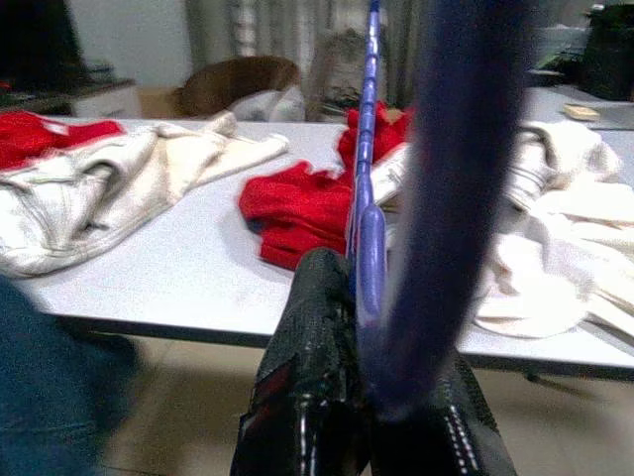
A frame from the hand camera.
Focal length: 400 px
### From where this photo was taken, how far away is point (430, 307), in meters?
Estimated at 0.062 meters.

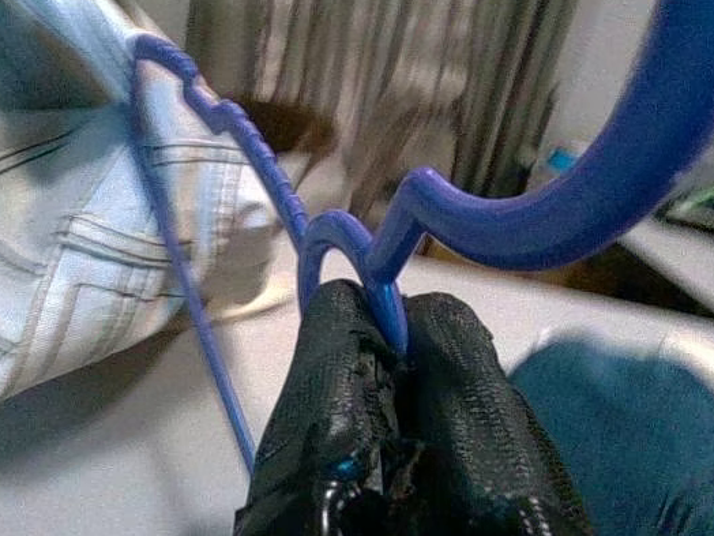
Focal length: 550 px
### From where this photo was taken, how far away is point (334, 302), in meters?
Estimated at 0.082 meters.

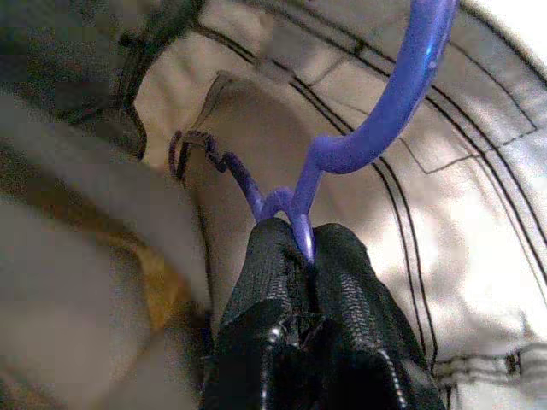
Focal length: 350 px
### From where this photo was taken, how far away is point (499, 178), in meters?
Estimated at 0.137 meters.

